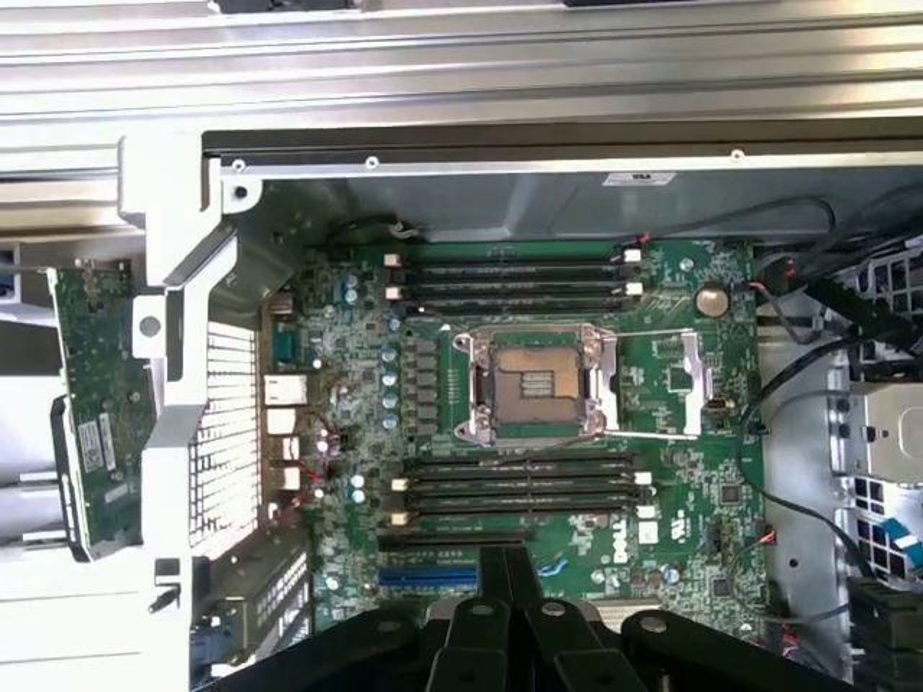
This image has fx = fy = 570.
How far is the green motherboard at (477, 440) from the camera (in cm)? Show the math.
Real size ≈ 27.4 cm
Opposite edges: (300, 440), (733, 440)
Apparent size = 733 - 300 = 433 px
Depth = focal length × real size / apparent size = 570 × 27.4 / 433 = 36.1 cm
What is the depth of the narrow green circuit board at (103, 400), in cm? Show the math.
Real size ≈ 15.7 cm
Opposite edges: (100, 270), (108, 553)
Apparent size = √((108 - 100)² + (553 - 270)²) = 283 px
Depth = focal length × real size / apparent size = 570 × 15.7 / 283 = 31.6 cm
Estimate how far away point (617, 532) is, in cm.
35.5
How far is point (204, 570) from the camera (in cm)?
22.2
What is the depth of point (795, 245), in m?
0.359
